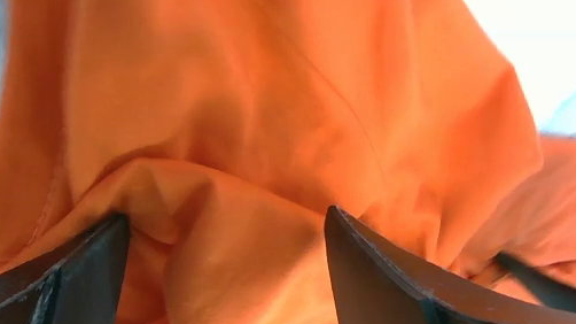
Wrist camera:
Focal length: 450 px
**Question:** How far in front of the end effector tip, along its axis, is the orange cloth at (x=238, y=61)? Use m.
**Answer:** 0.022m

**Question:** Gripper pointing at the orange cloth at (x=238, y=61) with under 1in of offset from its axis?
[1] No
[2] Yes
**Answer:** [1]

